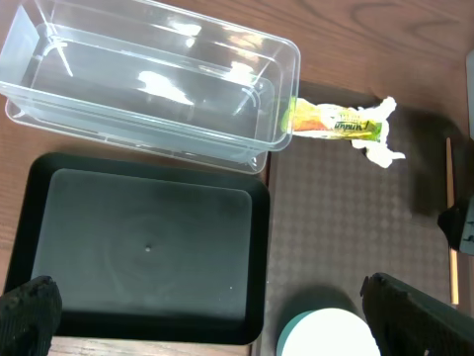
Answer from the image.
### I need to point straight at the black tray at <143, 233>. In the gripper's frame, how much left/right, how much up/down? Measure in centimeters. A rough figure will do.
8 cm left; 16 cm down

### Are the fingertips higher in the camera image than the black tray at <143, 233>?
no

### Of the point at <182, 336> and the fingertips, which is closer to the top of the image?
the fingertips

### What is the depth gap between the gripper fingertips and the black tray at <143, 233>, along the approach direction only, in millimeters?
244 mm

